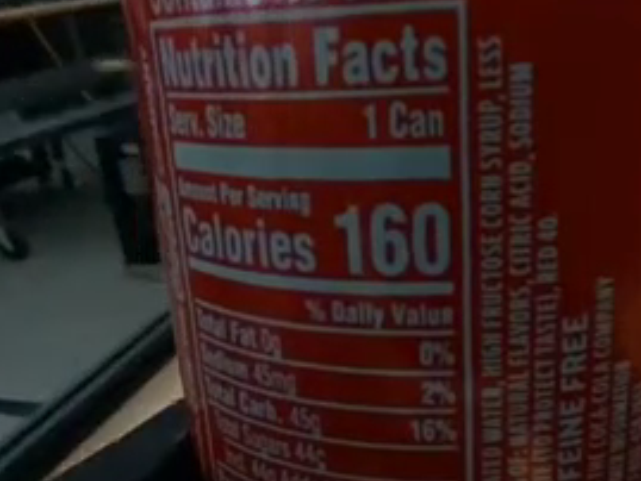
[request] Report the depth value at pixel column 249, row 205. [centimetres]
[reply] 7.4
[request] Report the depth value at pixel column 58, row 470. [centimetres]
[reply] 36.7
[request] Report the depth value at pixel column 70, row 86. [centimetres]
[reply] 376.0
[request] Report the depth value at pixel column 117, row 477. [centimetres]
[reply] 7.8
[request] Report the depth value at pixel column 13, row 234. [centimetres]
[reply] 346.8
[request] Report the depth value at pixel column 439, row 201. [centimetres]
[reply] 6.7
